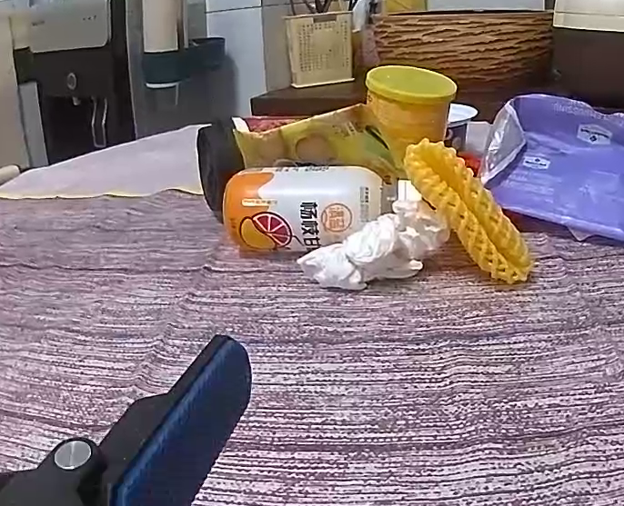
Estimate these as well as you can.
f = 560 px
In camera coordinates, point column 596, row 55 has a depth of 72.6 cm.
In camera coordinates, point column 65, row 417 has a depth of 26.8 cm.
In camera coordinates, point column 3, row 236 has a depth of 50.1 cm.
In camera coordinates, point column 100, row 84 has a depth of 103.1 cm.
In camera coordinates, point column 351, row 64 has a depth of 118.0 cm.
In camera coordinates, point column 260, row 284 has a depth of 38.0 cm.
